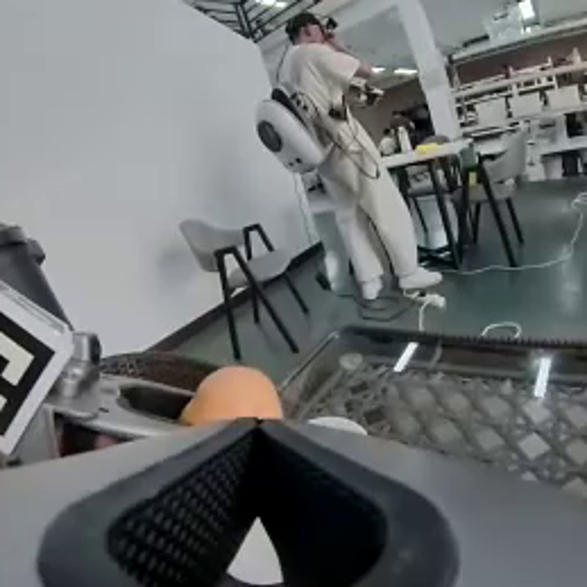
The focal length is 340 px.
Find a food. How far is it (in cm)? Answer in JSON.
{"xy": [234, 395], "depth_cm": 19.9}
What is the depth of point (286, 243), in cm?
282.8
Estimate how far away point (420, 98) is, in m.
6.81
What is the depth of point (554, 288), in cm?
135.3
